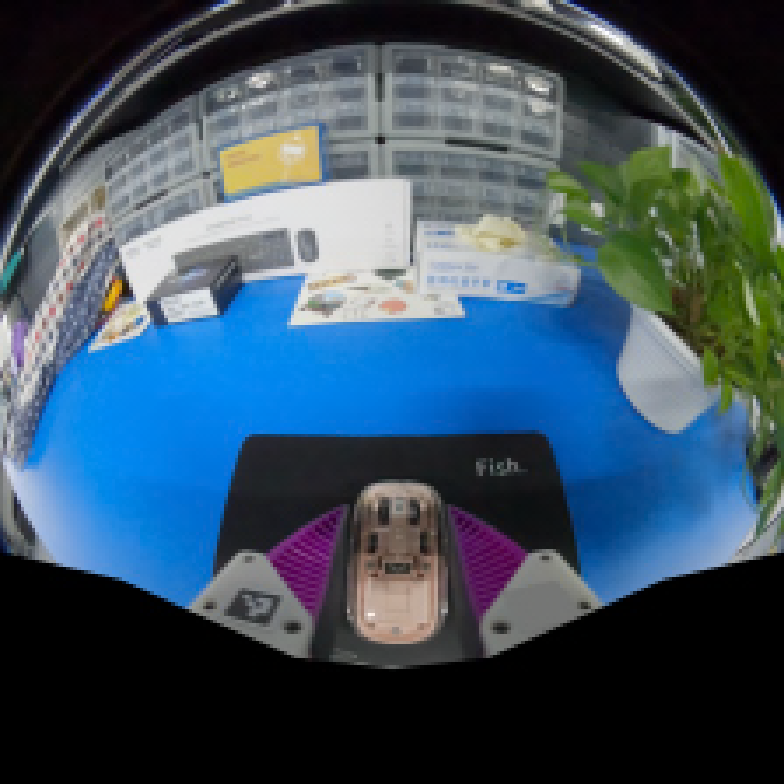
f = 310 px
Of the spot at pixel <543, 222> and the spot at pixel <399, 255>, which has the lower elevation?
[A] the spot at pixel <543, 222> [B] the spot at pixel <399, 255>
B
